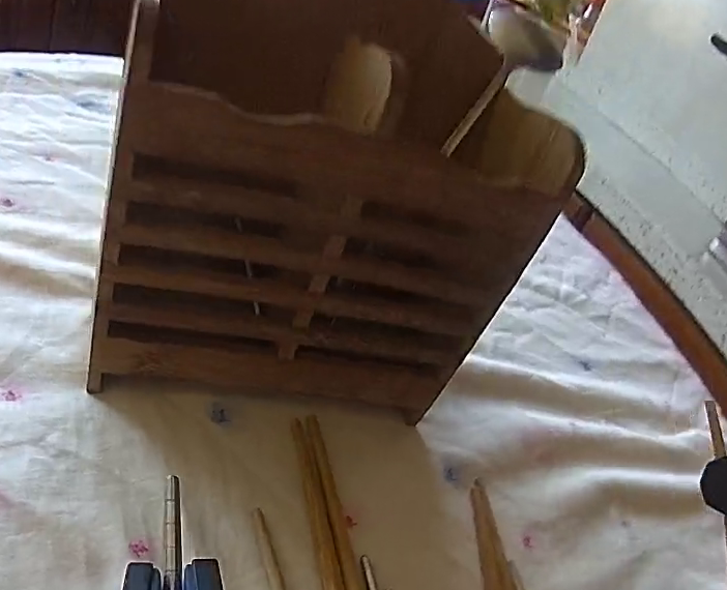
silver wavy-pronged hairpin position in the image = No silver wavy-pronged hairpin in view.
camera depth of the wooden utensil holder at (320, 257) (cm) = 20.2
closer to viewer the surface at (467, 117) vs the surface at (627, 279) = surface at (467, 117)
